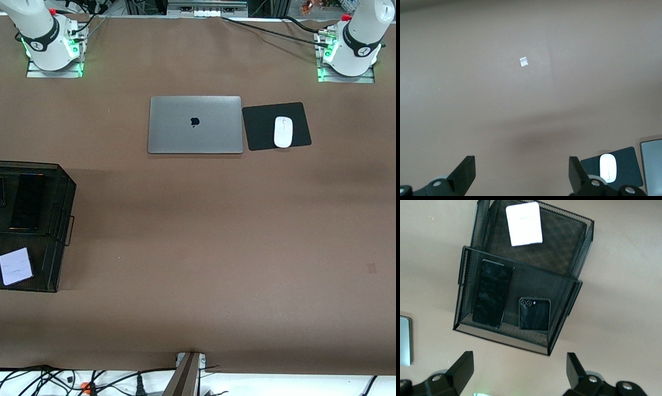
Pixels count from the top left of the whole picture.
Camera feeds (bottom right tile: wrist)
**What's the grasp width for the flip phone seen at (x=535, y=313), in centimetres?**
7.0 centimetres

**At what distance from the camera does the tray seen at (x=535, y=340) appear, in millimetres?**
420 millimetres

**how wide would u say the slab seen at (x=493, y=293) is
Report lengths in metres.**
0.070 metres

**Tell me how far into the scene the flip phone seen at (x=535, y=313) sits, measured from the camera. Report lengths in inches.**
14.3 inches

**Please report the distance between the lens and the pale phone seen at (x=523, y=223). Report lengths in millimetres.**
361 millimetres

